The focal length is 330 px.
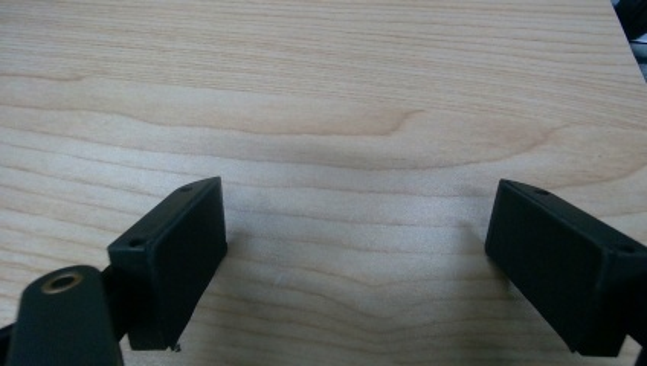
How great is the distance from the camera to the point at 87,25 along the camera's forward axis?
0.176m

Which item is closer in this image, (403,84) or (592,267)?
(592,267)

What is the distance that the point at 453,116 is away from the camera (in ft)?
0.488

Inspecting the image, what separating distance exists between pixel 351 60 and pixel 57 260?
14.5 centimetres

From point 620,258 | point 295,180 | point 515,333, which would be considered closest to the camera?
point 620,258

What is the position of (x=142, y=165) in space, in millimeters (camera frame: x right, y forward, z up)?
(-77, 142, 7)

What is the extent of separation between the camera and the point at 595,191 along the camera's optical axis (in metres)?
0.134

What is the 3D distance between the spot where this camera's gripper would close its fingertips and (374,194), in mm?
26

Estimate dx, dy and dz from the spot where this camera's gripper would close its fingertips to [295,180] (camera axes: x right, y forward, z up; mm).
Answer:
(-20, 26, 7)

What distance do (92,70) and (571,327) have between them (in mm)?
210

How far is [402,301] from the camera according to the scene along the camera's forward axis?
120 millimetres

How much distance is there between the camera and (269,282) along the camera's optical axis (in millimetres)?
124

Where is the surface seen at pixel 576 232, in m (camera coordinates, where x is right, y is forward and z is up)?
(0.053, 0.069, -0.011)

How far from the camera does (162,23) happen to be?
0.575 feet

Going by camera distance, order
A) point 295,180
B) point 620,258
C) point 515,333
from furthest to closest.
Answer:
point 295,180 → point 515,333 → point 620,258

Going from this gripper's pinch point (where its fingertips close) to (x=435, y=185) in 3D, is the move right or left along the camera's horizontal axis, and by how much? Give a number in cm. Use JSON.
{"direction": "right", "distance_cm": 3.7}

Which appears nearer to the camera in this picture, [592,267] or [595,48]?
[592,267]

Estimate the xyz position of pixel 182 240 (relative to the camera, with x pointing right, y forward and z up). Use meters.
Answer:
(-0.032, 0.076, -0.013)

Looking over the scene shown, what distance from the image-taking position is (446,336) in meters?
0.116

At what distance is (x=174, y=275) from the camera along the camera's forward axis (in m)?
0.073

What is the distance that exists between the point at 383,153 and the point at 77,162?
133 millimetres

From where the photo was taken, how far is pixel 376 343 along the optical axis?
4.55 inches

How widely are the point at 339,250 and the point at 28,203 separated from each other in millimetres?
131

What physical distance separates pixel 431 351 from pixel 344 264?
0.137ft

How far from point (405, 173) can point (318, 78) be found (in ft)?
0.203

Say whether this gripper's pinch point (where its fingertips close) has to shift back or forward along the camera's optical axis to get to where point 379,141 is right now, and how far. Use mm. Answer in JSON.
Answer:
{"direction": "forward", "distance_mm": 32}

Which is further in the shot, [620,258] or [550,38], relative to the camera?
[550,38]
